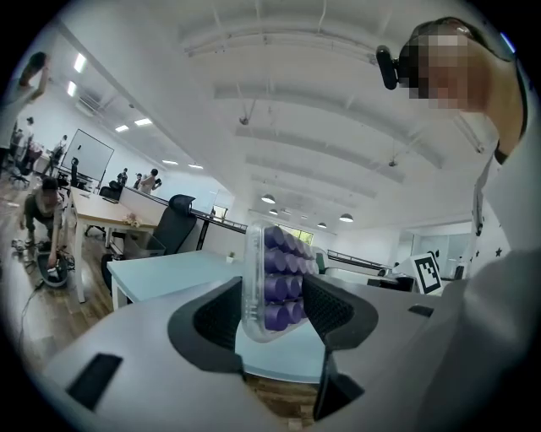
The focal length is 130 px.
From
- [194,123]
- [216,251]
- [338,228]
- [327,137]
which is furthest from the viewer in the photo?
[338,228]

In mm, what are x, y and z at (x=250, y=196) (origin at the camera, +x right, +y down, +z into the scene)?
(-1006, -911, 6402)

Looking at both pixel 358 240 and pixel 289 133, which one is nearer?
pixel 289 133

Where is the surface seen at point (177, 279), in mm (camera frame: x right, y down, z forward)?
(-391, 279, 436)

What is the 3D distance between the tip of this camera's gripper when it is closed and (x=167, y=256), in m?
0.77

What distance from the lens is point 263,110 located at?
97.77 inches

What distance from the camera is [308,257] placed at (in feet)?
0.40

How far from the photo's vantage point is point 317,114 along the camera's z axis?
2215 mm

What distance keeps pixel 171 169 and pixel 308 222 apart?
23.742ft

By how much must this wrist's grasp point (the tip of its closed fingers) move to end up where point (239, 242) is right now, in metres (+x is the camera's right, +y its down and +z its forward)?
(-0.264, 0.186, 0.924)

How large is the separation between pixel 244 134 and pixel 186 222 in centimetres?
349.5

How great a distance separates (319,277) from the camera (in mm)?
84

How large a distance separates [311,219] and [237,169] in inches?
175.37

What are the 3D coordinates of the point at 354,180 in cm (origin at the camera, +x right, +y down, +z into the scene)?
(289.1, -116.9, 385.7)

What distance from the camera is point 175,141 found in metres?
1.95

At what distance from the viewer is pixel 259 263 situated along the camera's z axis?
8.7cm

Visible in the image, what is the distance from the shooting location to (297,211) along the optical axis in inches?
259.67

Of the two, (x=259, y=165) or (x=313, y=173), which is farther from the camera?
(x=259, y=165)

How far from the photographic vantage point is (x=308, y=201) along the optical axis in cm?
591.7

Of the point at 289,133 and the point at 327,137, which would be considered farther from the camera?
the point at 289,133

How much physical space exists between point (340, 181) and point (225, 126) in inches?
163.35

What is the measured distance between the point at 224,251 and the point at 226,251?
0.01m

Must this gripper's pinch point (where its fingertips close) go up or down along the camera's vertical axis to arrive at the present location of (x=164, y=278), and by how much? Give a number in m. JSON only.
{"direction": "down", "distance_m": 0.209}

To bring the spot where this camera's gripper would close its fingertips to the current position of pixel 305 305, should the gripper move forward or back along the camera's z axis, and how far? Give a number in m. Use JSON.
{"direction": "back", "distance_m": 0.025}

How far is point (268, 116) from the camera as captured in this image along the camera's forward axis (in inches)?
103.05

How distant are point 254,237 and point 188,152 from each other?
321.1cm

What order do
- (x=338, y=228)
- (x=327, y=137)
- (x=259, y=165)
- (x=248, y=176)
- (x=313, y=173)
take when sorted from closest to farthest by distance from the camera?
(x=327, y=137) → (x=313, y=173) → (x=259, y=165) → (x=248, y=176) → (x=338, y=228)
